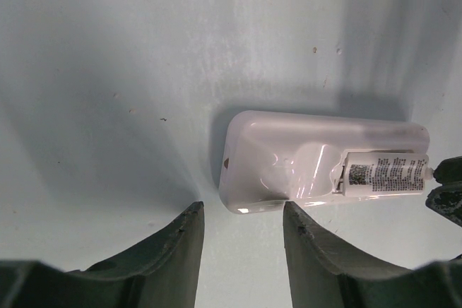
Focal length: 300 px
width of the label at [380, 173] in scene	0.023 m
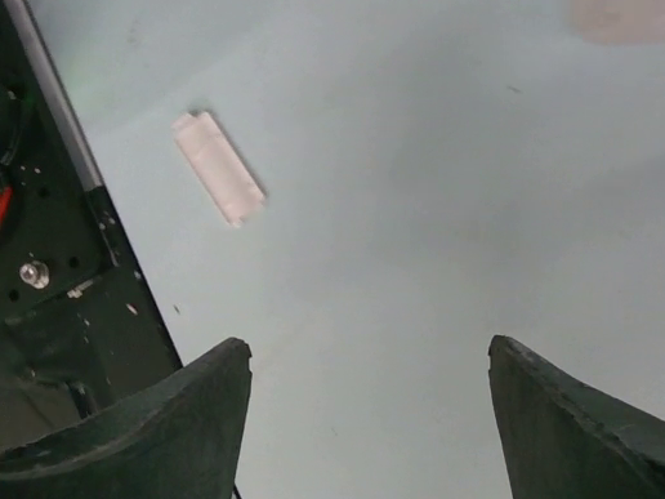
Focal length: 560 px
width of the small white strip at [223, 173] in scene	0.023 m
